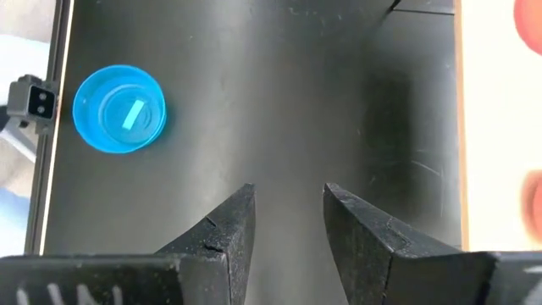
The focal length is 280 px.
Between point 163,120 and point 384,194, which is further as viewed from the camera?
point 384,194

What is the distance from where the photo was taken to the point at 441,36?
465mm

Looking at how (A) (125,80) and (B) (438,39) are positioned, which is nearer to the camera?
(A) (125,80)

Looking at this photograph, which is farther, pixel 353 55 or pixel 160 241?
pixel 353 55

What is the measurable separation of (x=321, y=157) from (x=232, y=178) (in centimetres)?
14.0

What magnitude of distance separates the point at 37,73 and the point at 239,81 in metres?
0.298

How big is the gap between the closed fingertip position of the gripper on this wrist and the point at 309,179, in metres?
0.319

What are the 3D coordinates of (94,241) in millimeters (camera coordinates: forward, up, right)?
(392, -126, -250)

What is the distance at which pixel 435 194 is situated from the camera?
0.437 metres

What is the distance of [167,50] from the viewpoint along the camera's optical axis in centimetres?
42.4

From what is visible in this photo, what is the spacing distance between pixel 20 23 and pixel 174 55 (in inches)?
9.06

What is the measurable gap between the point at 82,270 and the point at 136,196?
0.408 meters

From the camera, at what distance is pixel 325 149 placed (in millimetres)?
430

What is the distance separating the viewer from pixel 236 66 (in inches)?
16.95

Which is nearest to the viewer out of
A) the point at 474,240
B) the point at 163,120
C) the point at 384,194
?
the point at 474,240

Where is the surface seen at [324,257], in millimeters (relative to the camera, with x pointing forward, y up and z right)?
(414, -157, 83)

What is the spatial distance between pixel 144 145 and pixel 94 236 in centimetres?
15.6

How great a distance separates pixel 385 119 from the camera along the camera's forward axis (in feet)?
1.452

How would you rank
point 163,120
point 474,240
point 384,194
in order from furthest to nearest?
point 384,194
point 163,120
point 474,240

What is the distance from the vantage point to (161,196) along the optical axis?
1.326ft

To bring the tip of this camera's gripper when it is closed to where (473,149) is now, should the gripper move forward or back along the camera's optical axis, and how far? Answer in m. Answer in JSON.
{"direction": "forward", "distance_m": 0.187}

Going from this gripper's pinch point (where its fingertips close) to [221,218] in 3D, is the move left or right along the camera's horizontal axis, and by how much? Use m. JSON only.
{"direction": "left", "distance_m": 0.024}

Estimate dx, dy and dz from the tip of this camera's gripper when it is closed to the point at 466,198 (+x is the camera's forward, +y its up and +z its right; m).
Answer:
(0.183, -0.031, 0.199)

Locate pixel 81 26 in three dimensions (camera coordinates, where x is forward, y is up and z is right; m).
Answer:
(0.417, 0.192, -0.287)

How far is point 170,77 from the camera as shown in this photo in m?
0.421

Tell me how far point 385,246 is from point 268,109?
14.84 inches

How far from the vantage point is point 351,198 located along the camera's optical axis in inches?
3.58
